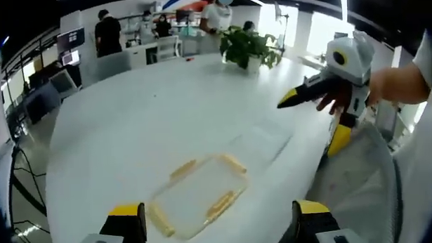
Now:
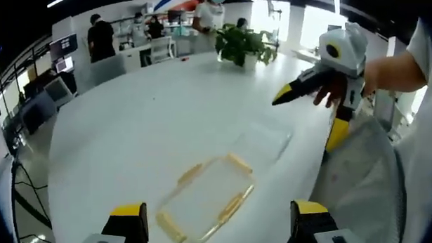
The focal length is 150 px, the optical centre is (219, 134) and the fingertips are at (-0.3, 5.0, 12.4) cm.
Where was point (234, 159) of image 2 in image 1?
[229, 159]
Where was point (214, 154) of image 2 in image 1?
[209, 153]
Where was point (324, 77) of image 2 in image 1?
[329, 84]
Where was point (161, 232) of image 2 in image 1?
[151, 225]
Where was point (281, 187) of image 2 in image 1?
[274, 188]
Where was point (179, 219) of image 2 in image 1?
[169, 213]
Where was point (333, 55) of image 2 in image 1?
[339, 62]
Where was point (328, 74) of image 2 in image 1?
[334, 81]
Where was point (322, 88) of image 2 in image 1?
[326, 95]
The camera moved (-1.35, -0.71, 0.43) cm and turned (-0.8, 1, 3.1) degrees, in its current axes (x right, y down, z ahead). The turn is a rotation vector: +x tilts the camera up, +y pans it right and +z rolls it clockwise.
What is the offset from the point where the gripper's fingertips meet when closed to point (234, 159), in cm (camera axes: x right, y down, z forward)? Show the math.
Same point in image 1: (229, 159)
Lens distortion: small
With the camera's turn undone = (229, 159) rotated by (0.8, -1, -3.1) degrees = (228, 156)
Shift in x = 228 − 234 = -6 px, too small to triangulate
Depth by eye ≈ 31.3 cm
Right of the camera = (x − centre x) × depth ÷ focal length = (234 − 219) × 31.3 ÷ 150 = 3.1 cm
Down from the camera = (y − centre y) × depth ÷ focal length = (159 − 134) × 31.3 ÷ 150 = 5.2 cm
Offset = (right, down, depth) − fingertips = (3.1, 5.2, 31.3) − (-0.3, 5.0, 12.4) = (3.4, 0.2, 18.9) cm
Between the fingers? no
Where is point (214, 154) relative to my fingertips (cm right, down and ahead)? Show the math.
Same point in image 1: (209, 153)
Lens distortion: small
With the camera's turn undone = (209, 153) rotated by (0.8, -1, -3.1) degrees = (207, 151)
Shift in x = 207 − 214 = -7 px, too small to triangulate
Depth by eye ≈ 33.5 cm
Right of the camera ≈ -1.1 cm
Down from the camera ≈ 4.7 cm
Offset = (right, down, depth) − fingertips = (-1.1, 4.7, 33.5) − (-0.3, 5.0, 12.4) = (-0.8, -0.3, 21.1) cm
Between the fingers? no
